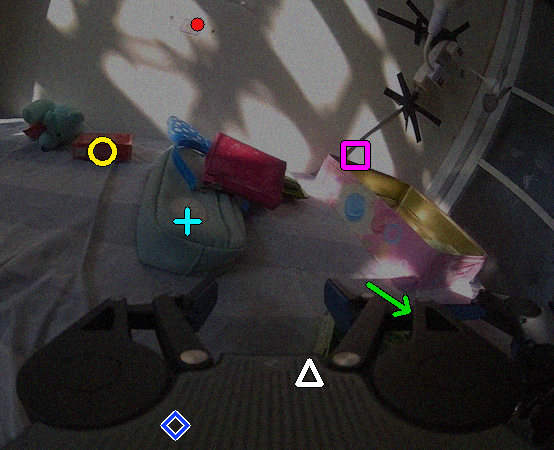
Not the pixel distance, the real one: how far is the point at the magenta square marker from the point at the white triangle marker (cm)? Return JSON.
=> {"result_cm": 57.5}
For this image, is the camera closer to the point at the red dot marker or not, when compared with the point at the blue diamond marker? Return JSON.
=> {"result": false}
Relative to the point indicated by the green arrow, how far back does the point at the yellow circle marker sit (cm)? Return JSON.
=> {"result_cm": 19.6}
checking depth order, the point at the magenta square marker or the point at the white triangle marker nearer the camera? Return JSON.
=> {"result": "point at the white triangle marker"}
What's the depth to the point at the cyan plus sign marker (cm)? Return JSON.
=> {"result_cm": 20.2}
